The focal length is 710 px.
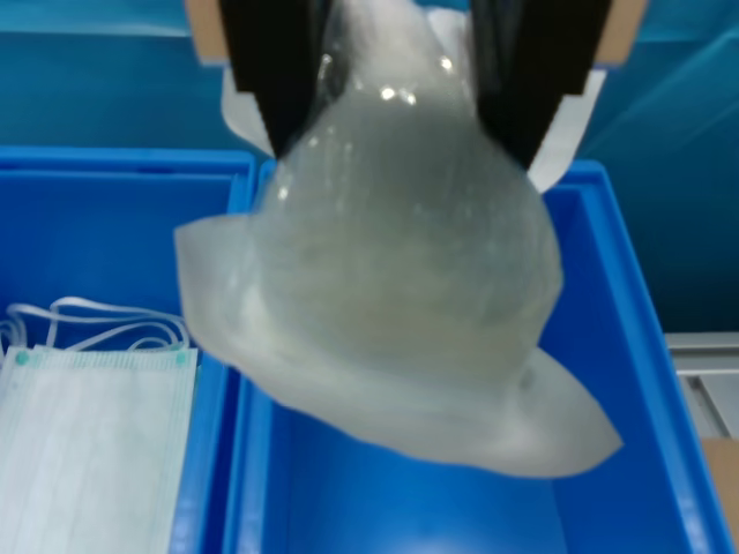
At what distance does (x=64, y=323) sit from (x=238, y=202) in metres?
0.142

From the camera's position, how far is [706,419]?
0.418 meters

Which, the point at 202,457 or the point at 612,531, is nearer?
the point at 202,457

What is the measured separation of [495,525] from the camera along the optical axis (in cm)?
33.6

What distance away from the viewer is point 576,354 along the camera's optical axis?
319 millimetres

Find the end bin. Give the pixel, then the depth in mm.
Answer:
(625,382), 266 mm

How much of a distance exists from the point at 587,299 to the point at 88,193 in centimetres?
21.7

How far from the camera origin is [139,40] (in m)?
0.433

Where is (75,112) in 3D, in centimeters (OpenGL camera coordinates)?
(-19.2, 10.6, -46.7)

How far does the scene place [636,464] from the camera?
0.841 feet

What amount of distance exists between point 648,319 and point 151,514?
0.741 feet

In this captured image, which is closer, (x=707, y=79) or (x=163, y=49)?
(x=163, y=49)

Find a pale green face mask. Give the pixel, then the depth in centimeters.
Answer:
(91, 455), 33.5 centimeters

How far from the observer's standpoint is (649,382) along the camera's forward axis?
25.2 cm

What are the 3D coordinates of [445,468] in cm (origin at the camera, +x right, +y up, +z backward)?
(3.6, -9.6, -35.7)

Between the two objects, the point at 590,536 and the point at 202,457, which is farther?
the point at 590,536

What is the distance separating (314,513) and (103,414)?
113 millimetres

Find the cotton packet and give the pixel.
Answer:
[397,311]

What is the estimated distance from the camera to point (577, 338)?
318 millimetres

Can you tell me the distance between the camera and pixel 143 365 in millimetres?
369
